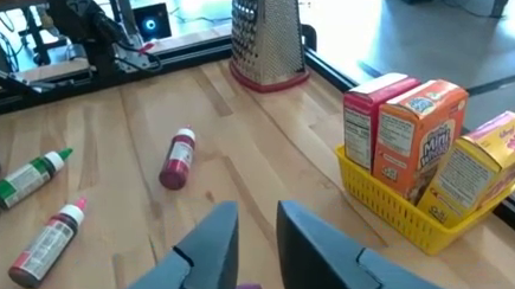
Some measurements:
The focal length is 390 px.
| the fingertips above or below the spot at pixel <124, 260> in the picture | above |
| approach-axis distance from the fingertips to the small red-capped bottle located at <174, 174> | 0.344 metres |
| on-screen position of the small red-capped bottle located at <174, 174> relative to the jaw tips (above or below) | above |
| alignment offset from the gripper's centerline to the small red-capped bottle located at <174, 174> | left 0.078 metres, down 0.137 metres |
